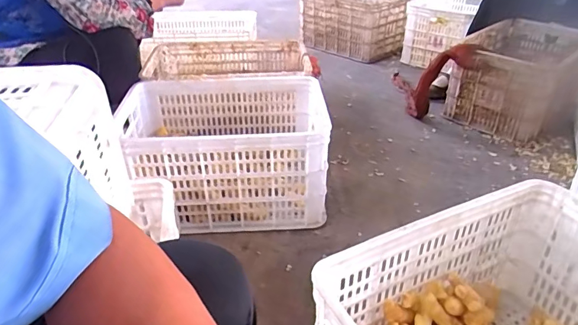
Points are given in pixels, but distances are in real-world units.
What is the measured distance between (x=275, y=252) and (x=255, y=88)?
0.515 metres

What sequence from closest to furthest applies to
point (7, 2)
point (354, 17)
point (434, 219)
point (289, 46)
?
point (434, 219) < point (7, 2) < point (289, 46) < point (354, 17)

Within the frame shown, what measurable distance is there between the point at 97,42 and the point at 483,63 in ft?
4.099

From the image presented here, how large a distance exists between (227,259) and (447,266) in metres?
0.558

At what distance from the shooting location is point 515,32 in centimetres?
182.5

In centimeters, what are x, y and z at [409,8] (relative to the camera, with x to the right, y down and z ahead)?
(57.3, -73.4, 208.1)

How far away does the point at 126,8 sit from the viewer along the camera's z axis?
1.162m

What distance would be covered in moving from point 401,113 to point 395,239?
1097mm

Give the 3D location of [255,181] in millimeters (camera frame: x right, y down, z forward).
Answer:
(-82, 47, 1072)

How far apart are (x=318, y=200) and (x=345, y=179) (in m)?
0.261

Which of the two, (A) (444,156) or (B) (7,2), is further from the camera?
(A) (444,156)

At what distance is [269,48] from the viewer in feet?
5.290

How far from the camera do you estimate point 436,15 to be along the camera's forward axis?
6.652 ft

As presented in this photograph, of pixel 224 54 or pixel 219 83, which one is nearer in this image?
pixel 219 83

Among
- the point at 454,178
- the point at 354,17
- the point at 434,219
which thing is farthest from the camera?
the point at 354,17

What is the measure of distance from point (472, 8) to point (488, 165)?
3.916ft

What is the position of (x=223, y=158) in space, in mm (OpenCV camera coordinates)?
(-155, -9, 1026)

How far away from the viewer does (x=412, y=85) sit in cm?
188.8

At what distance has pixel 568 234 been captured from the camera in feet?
2.641

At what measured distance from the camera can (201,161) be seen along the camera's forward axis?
1.024m

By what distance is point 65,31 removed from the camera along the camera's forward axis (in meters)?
1.156

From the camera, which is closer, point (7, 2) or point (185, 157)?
point (185, 157)

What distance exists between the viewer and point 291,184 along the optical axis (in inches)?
43.01
